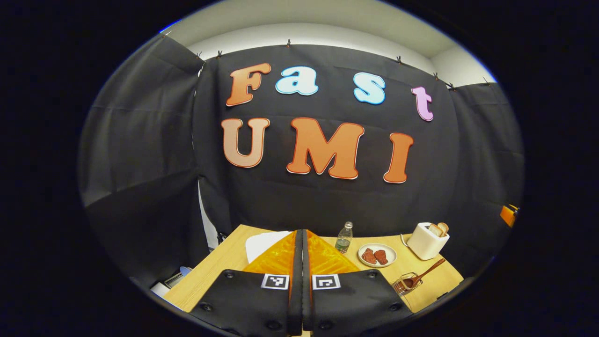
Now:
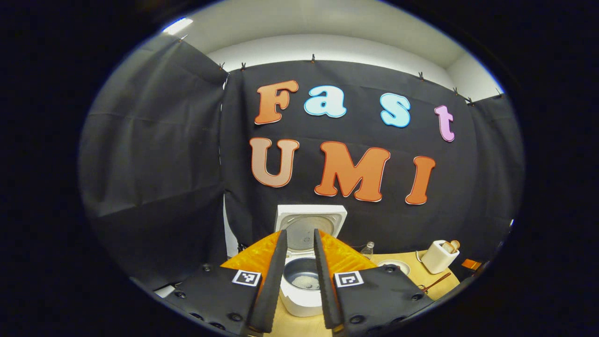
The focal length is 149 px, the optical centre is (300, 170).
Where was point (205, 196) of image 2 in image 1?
[179, 182]
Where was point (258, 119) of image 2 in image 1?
[229, 101]
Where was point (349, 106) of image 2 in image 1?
[321, 84]
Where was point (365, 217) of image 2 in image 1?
[342, 196]
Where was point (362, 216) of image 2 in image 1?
[338, 195]
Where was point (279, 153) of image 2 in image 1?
[250, 132]
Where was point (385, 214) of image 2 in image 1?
[362, 193]
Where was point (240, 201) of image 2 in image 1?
[214, 186]
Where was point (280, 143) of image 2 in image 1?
[250, 122]
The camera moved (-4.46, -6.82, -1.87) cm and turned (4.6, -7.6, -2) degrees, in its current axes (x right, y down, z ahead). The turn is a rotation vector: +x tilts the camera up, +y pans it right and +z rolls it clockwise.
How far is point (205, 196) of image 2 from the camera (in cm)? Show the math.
Same point in image 1: (179, 182)
Lens distortion: too large to triangulate
Depth ≈ 79.5 cm
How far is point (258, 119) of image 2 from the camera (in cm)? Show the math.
Same point in image 1: (229, 101)
Lens distortion: too large to triangulate
Depth ≈ 85.2 cm
